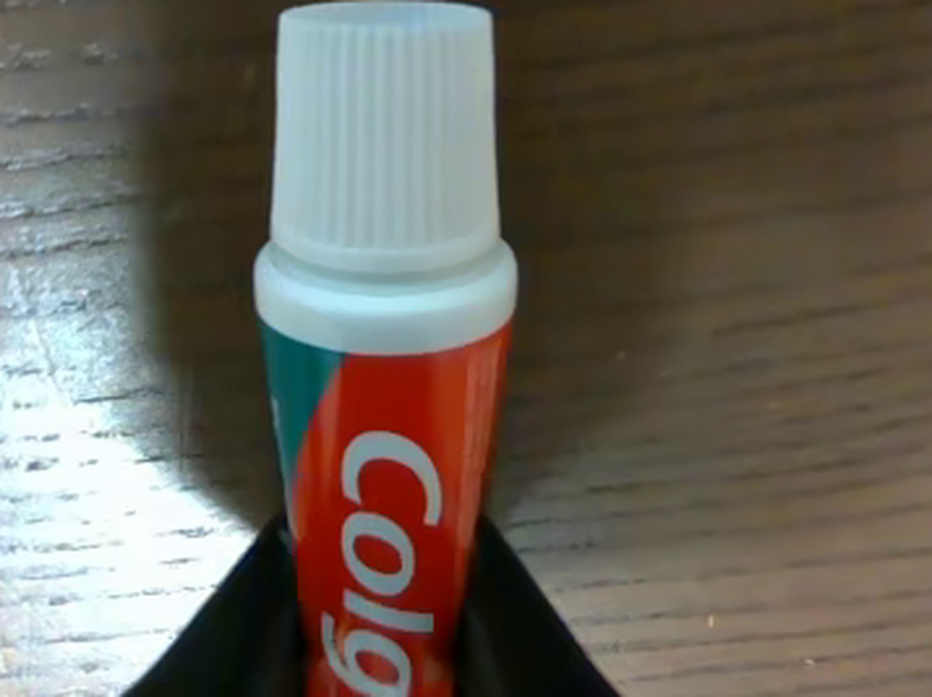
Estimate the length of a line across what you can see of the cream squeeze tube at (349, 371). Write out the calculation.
Actual span ≈ 1.9 cm
Endpoints: (267, 371), (502, 371)
Span in the image = 502 − 267 = 235 px
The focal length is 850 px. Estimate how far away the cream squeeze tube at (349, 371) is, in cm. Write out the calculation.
Distance from the camera = focal length × actual span / span in the image = 850 × 1.9 / 235 = 6.9 cm
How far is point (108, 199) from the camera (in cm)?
8.2
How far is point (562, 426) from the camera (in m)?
0.092
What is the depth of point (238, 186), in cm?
8.1
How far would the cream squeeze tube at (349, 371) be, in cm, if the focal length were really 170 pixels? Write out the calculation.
Distance from the camera = focal length × actual span / span in the image = 170 × 1.9 / 235 = 1.4 cm
